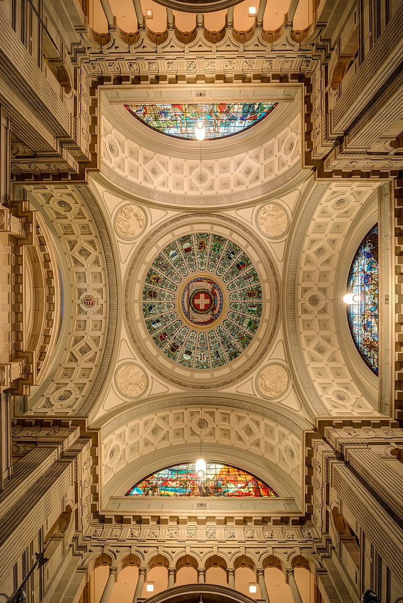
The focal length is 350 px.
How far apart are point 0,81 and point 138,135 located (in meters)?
9.98

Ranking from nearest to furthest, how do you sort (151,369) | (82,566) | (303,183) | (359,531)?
(359,531) < (82,566) < (303,183) < (151,369)

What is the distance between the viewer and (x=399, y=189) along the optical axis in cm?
1244

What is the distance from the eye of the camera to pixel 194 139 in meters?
18.2

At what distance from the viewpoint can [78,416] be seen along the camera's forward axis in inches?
592

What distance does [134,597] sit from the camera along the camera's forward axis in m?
12.0

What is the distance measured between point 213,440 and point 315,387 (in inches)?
252

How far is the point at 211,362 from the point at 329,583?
34.0 ft

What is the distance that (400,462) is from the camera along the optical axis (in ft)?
37.9

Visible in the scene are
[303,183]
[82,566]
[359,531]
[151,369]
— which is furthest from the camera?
[151,369]

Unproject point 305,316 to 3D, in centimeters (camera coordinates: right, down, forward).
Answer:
(542, 77, 1814)

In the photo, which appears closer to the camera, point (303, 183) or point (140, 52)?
point (140, 52)

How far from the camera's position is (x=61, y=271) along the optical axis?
56.2ft

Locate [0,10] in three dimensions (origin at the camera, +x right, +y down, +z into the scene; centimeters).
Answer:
(-432, -626, 746)

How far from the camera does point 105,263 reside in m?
17.5

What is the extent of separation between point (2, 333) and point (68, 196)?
8.13 metres

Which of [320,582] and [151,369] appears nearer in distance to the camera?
[320,582]

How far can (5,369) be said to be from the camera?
904 cm

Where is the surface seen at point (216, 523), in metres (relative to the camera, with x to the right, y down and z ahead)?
(0.61, 8.99, 14.04)

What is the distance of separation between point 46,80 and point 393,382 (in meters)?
14.6

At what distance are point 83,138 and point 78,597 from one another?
15.9m

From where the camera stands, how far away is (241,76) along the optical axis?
11898 mm
